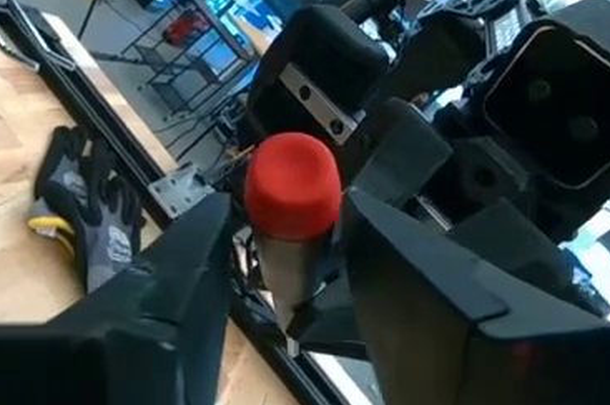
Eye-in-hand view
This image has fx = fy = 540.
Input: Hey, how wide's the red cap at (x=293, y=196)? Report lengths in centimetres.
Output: 1.3 cm.
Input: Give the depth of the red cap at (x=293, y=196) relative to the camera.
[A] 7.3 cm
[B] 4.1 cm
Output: A
